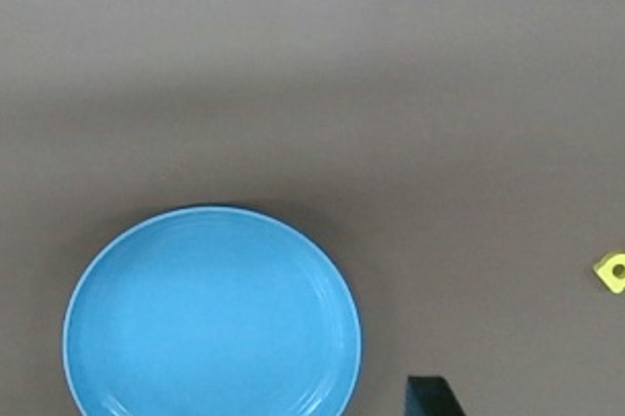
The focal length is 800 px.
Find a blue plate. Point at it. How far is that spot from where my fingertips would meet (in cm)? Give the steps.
Where the fingertips would meet: at (173, 395), depth ≈ 16.4 cm
Blue plate: at (210, 333), depth ≈ 54.4 cm
Ahead = object depth − fingertip depth = 54.4 − 16.4 = 38.0 cm
Right of the fingertips ≈ 0.1 cm
Down from the fingertips ≈ 10.1 cm
Total distance = √(ahead² + right² + down²) = √(38.0² + 0.1² + 10.1²) = 39.3 cm
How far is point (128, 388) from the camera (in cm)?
54.6
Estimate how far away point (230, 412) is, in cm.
55.0
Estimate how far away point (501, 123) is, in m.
0.529
